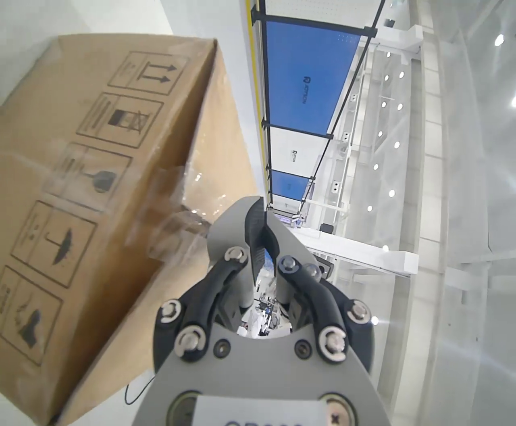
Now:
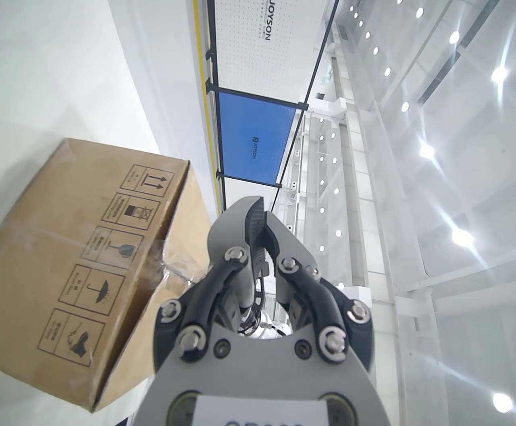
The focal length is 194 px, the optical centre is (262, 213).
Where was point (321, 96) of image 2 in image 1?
[391, 23]
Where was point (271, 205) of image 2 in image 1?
[318, 159]
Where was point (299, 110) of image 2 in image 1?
[364, 40]
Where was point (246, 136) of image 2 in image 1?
[296, 76]
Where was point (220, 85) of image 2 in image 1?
[267, 12]
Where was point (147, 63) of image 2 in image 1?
out of view
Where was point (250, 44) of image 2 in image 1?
out of view
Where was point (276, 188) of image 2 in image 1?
[327, 140]
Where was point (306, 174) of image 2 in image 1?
[363, 123]
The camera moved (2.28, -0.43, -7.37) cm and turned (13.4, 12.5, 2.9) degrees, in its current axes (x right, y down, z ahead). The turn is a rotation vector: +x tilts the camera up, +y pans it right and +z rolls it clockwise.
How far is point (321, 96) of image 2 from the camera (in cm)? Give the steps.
Match in image 1: (391, 23)
Lens distortion: too large to triangulate
Estimated depth ≈ 651.4 cm
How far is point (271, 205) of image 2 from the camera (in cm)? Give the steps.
Match in image 1: (318, 159)
Lens distortion: small
With the camera's turn undone = (318, 159) rotated by (-13.4, -12.5, -2.9) degrees = (271, 205)
Parallax in x = 271 - 271 = 0 px, too small to triangulate
Estimated depth ≈ 398.5 cm
